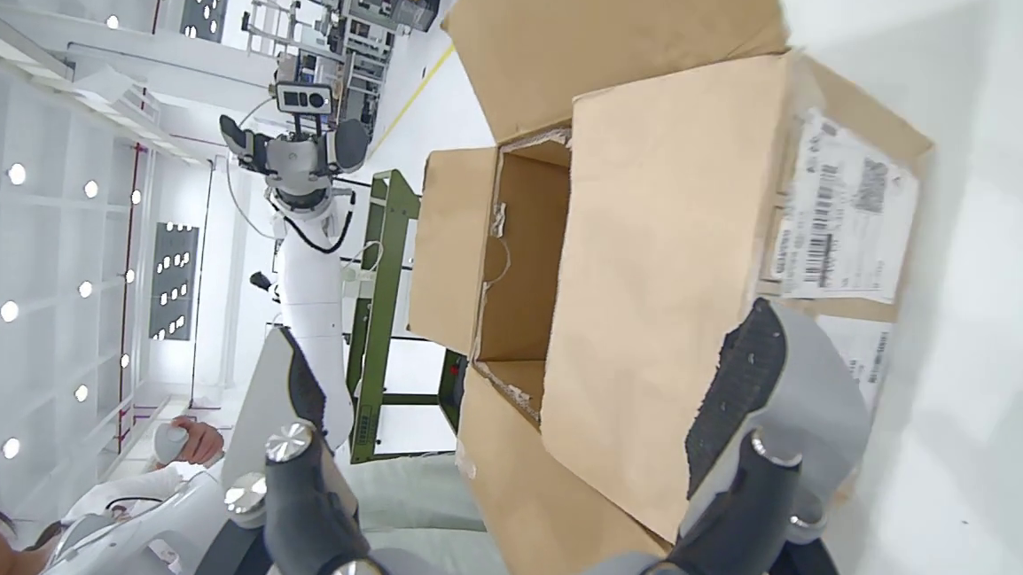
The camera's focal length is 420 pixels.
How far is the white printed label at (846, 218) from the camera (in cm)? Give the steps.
Real size ≈ 7.7 cm
Endpoints: (828, 297), (865, 144)
Size in pixels = √((865 − 828)² + (297 − 144)²) = 157 px
Distance from the camera = focal length × real size ÷ size in pixels = 420 × 7.7 ÷ 157 = 20.6 cm
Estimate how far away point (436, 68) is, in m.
3.619
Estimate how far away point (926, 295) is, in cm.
23.8
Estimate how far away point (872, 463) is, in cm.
25.8
